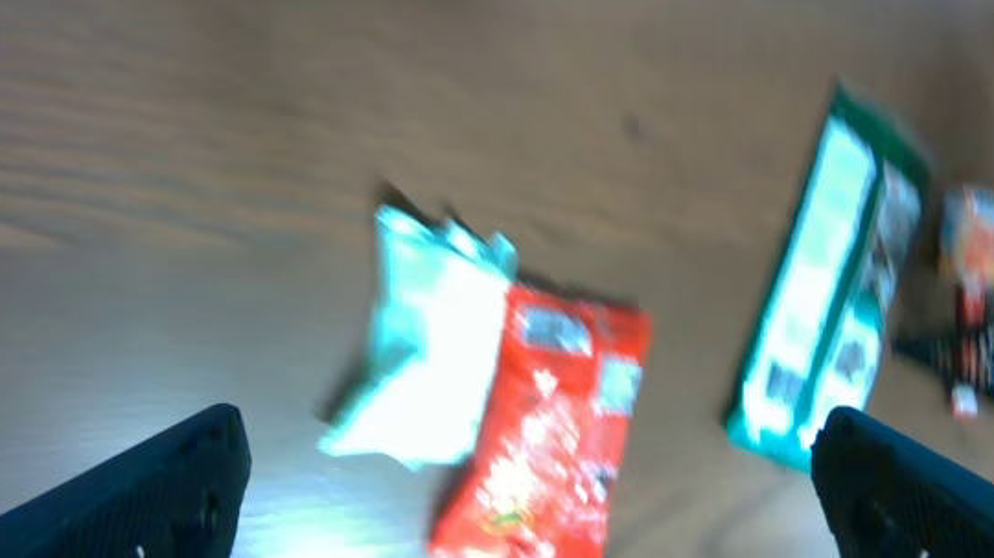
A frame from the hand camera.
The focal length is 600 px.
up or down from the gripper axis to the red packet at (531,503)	down
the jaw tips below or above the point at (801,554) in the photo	above
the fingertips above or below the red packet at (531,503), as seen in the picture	above
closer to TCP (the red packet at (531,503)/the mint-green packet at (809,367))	red packet
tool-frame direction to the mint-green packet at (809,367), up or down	down
